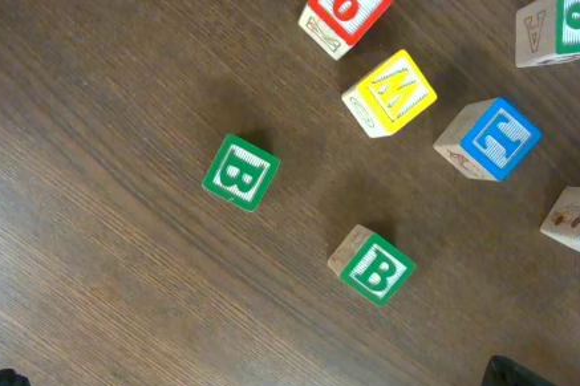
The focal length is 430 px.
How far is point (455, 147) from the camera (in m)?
0.221
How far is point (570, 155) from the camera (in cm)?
24.6
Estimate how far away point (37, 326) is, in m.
0.263
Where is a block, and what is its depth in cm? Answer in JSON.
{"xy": [487, 139], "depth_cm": 21.3}
